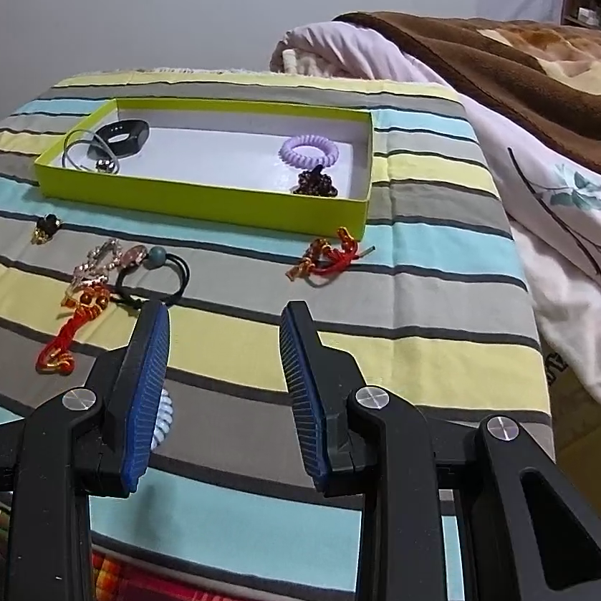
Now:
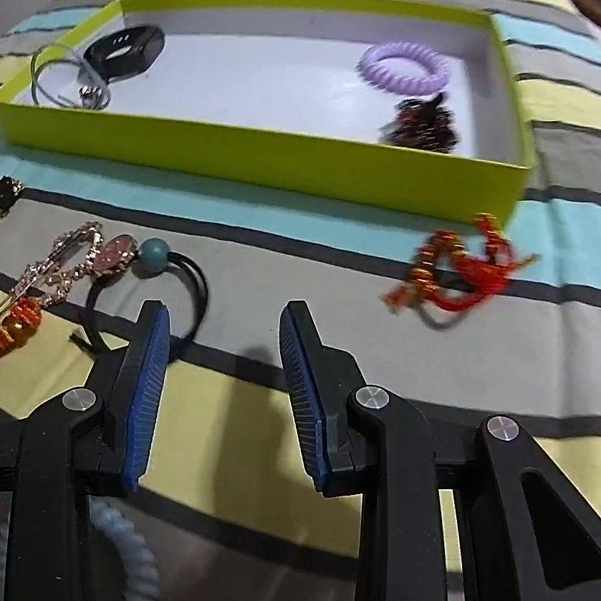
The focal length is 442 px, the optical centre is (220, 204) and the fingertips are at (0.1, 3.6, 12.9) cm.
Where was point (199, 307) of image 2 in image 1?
[183, 282]
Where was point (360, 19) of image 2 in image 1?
[284, 119]
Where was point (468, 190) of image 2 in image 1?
[337, 218]
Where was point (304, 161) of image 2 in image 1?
[242, 204]
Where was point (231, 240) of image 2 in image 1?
[201, 248]
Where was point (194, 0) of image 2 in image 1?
[169, 103]
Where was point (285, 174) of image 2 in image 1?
[232, 213]
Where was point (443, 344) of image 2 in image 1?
[319, 295]
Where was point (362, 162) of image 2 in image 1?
[277, 204]
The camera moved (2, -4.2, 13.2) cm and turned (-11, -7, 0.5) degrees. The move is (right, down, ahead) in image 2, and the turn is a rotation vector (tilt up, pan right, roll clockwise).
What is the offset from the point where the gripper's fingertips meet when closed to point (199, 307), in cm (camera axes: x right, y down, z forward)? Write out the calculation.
Same point in image 1: (183, 282)
Lens distortion: small
With the camera's turn undone = (183, 282) rotated by (11, 7, -0.5) degrees = (238, 196)
Disparity in y = 196 − 307 = -111 px
Pixels from centre = 196 − 204 = -8 px
Depth = (focal length × move down − pixels from centre × move ahead) ÷ disparity = (442 × (-4.2) − (-8) × 13.2) ÷ (-111) = (-1856.4 − (-105.6)) ÷ (-111) = -1750.8 ÷ (-111) = 15.8 cm
Right of the camera = (x − centre x) × depth ÷ focal length = (199 − 220) × 15.8 ÷ 442 = -0.8 cm
Down from the camera = (y − centre y) × depth ÷ focal length = (307 − 204) × 15.8 ÷ 442 = 3.7 cm
Offset = (right, down, depth) − fingertips = (-0.8, 3.7, 15.8) − (0.1, 3.6, 12.9) = (-0.9, 0.1, 2.9) cm
Between the fingers? no
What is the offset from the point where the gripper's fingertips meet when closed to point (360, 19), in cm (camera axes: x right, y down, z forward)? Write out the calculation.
Same point in image 1: (284, 119)
Lens distortion: too large to triangulate
Depth ≈ 26.1 cm
Right of the camera ≈ 9.2 cm
Down from the camera ≈ -12.1 cm
Offset = (right, down, depth) − fingertips = (9.2, -12.1, 26.1) − (0.1, 3.6, 12.9) = (9.1, -15.7, 13.2) cm
Between the fingers? no
